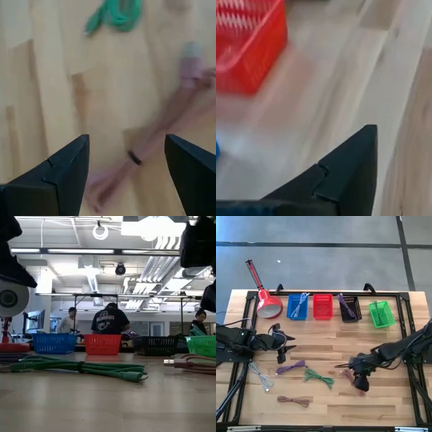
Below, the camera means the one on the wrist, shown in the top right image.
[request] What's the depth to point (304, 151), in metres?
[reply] Approximately 0.282 m.
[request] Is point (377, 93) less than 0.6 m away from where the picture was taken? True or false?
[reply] True.
